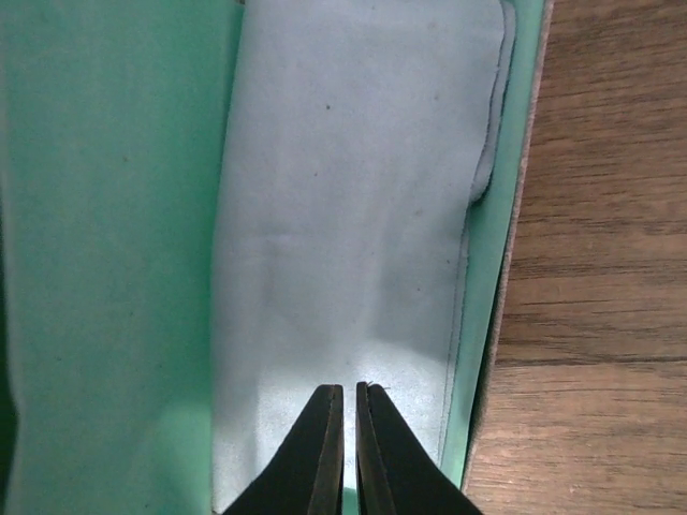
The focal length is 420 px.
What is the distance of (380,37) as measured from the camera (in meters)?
0.097

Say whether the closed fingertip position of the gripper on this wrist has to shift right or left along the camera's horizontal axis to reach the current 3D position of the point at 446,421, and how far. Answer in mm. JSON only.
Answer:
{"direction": "right", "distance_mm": 26}

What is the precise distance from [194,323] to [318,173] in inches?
1.91

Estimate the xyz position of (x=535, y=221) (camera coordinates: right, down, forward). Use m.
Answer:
(0.048, -0.009, 0.103)

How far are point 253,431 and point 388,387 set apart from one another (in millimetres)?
38

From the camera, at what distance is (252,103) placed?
102mm

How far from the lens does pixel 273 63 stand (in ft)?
0.328

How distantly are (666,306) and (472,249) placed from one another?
0.157ft

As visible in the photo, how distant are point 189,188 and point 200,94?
21mm

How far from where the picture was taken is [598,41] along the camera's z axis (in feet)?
0.307

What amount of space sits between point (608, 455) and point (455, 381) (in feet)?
0.145

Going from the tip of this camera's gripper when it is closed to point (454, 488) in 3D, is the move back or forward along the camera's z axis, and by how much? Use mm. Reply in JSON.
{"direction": "back", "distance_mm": 41}

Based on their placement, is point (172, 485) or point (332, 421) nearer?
point (332, 421)

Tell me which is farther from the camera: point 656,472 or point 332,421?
point 656,472

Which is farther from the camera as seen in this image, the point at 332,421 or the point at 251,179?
the point at 251,179

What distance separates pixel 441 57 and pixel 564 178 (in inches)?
1.61

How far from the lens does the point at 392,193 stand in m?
0.101

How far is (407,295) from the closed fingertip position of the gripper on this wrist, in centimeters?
3.1

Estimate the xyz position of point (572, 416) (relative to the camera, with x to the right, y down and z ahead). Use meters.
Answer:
(0.060, 0.042, 0.108)

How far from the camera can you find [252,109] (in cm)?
10.2

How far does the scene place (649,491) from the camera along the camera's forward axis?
0.348 ft

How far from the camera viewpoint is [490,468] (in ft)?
0.379

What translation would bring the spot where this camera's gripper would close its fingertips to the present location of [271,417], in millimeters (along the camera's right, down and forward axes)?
(-20, 8, 16)

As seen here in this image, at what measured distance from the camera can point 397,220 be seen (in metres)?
0.102

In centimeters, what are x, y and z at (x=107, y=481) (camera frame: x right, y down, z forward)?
(-4.9, 4.7, 8.8)
